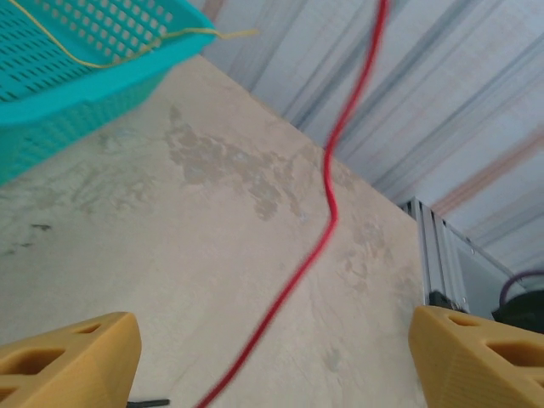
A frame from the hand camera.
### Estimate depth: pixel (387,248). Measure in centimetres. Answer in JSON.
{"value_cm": 45.4}

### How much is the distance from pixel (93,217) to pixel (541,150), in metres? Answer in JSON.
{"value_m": 0.617}

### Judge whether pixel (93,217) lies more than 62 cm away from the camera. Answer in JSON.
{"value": false}

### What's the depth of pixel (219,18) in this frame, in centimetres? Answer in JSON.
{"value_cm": 53.3}

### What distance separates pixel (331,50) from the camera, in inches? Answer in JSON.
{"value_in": 20.2}

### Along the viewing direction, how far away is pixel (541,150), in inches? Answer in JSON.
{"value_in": 19.9}

